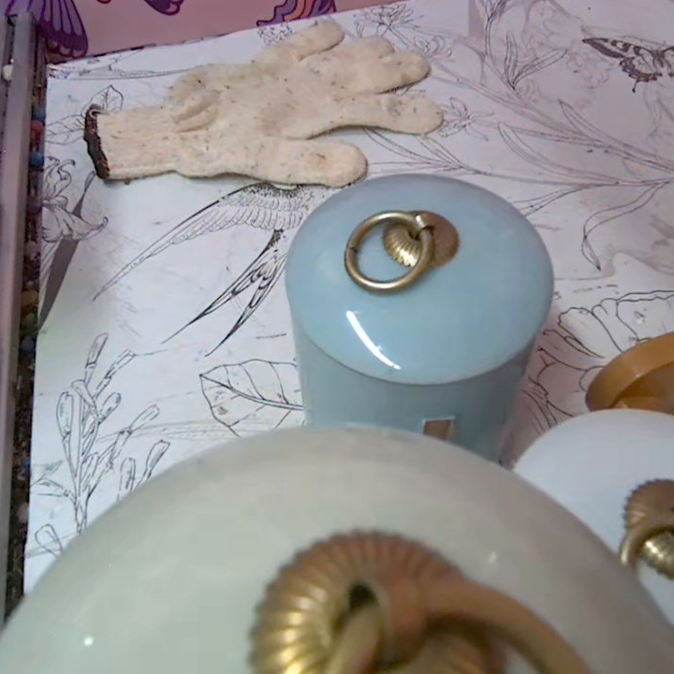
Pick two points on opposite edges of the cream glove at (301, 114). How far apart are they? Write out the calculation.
True size ≈ 20.5 cm
Opposite edges: (128, 179), (428, 67)
Apparent size = √((428 - 128)² + (179 - 67)²) = 320 px
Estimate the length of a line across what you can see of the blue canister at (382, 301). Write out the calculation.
True size ≈ 7.4 cm
Opposite edges: (286, 282), (540, 332)
Apparent size = √((540 - 286)² + (332 - 282)²) = 259 px
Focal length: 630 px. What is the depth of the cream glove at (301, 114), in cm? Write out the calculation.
Depth = focal length · true size / apparent size = 630 · 20.5 / 320 = 40.4 cm
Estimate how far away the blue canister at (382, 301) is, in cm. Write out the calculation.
Depth = focal length · true size / apparent size = 630 · 7.4 / 259 = 18.0 cm
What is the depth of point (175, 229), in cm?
33.8
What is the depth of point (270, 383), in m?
0.273
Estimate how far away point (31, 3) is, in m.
0.499
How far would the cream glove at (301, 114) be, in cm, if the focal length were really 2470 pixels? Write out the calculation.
Depth = focal length · true size / apparent size = 2470 · 20.5 / 320 = 158.2 cm
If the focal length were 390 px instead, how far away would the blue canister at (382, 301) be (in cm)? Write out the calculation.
Depth = focal length · true size / apparent size = 390 · 7.4 / 259 = 11.1 cm
